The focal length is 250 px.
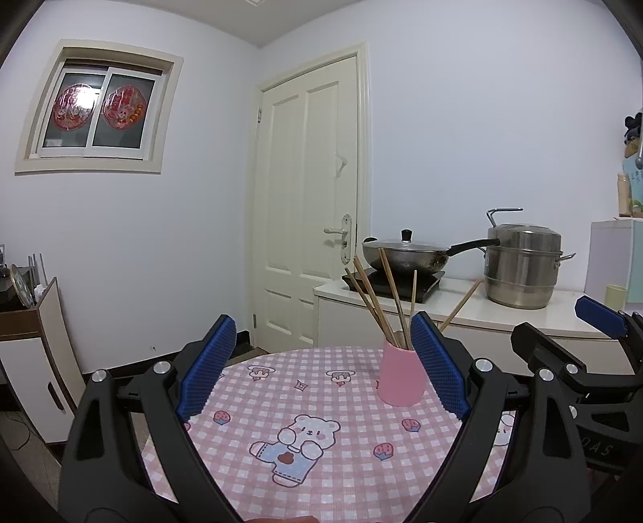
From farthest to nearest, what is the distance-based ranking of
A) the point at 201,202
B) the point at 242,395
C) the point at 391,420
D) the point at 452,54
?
the point at 201,202
the point at 452,54
the point at 242,395
the point at 391,420

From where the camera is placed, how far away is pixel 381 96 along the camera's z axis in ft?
3.568

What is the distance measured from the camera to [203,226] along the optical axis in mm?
1505

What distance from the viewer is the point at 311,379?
0.405m

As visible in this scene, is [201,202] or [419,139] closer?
[419,139]

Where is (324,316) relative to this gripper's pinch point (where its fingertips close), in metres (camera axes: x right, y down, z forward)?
(0.004, 0.178, 0.634)

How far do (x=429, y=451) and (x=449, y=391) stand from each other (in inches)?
10.53

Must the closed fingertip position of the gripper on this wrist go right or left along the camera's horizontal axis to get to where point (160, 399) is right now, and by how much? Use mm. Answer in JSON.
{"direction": "left", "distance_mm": 51}

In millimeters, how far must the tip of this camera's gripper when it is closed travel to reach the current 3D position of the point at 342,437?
255

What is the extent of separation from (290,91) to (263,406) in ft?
5.674

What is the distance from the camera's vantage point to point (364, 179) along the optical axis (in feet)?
3.879

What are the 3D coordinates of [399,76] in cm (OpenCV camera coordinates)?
(38.9, -88.2, 101.4)

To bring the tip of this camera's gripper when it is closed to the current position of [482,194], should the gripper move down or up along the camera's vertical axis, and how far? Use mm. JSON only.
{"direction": "up", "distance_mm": 257}

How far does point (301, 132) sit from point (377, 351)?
1.320 m

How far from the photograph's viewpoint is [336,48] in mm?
1211

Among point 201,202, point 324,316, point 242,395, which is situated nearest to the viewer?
point 242,395

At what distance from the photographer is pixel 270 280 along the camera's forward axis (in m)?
1.636

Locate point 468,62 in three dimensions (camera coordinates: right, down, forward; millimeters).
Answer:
(697, -891, 791)

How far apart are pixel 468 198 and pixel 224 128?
1583 millimetres

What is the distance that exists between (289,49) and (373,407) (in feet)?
6.905

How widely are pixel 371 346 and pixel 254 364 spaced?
360 millimetres

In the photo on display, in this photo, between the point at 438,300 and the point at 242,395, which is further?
the point at 438,300

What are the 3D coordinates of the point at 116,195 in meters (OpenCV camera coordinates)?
(-1.162, -0.295, 1.013)

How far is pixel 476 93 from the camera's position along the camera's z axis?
31.92 inches

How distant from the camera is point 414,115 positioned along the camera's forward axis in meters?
1.006

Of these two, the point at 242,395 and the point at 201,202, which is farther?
the point at 201,202

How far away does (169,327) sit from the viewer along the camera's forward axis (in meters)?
1.325
